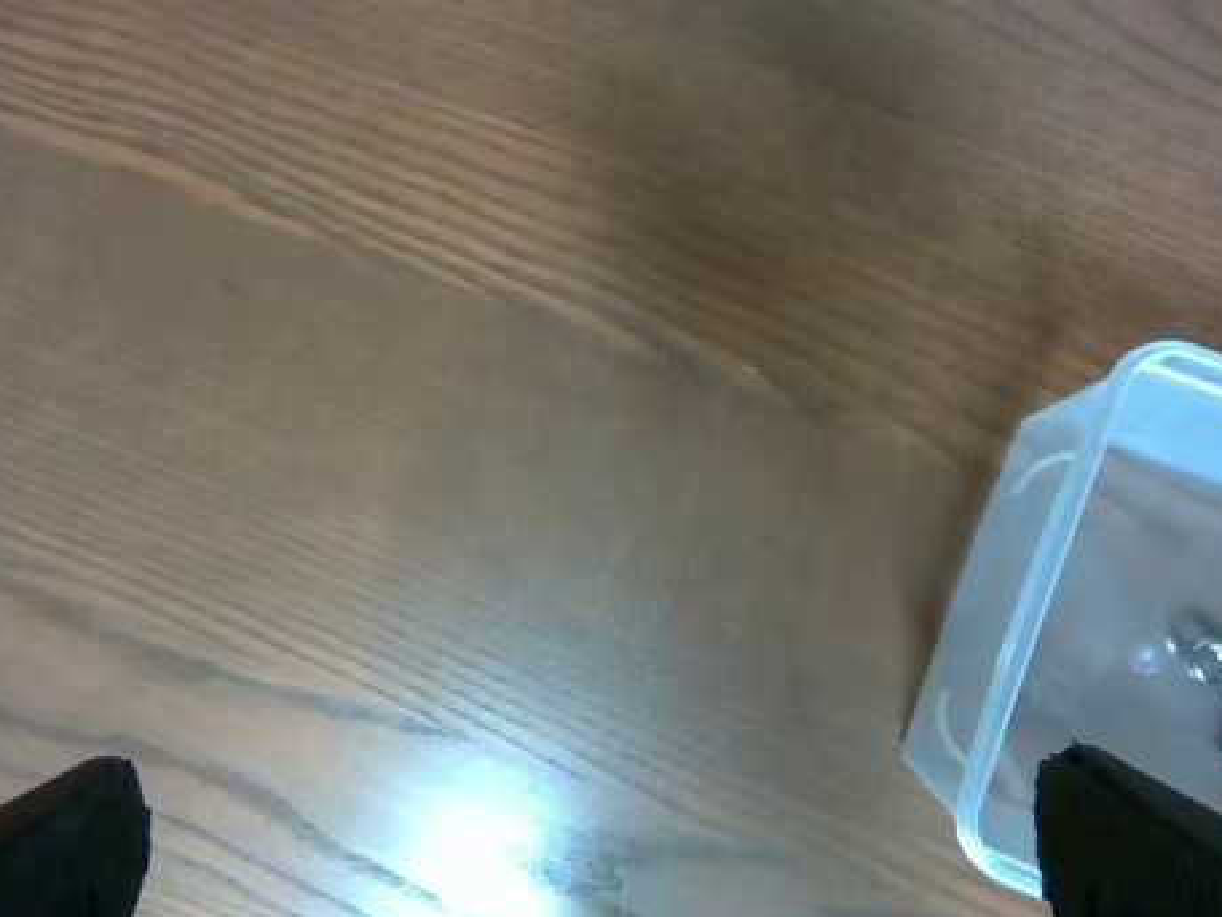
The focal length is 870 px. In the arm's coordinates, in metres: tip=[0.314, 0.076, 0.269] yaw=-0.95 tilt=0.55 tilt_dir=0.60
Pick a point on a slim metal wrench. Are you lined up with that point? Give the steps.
Slim metal wrench: at (1217, 666)
Where the gripper would land: (608, 622)
Offset right in the picture ≈ 0.262 m
Offset up in the picture ≈ -0.015 m
Picture right, in the arm's axes = (cos(yaw), sin(yaw)) = (cos(-0.95), sin(-0.95)) = (0.582, -0.813)
Picture up, in the arm's axes = (-sin(yaw), cos(yaw)) = (0.813, 0.582)
Move = offset right · picture right + offset up · picture up = 0.262 · (0.582, -0.813) + (-0.015) · (0.813, 0.582) = (0.140, -0.222) m
Goal = tip + move = (0.314, 0.076) + (0.140, -0.222) = (0.454, -0.146) m
Length of the move = √(0.140² + (-0.222)²) = 0.262 m
Lined up (within 0.02 m)? 0.262 ≥ 0.02, so no
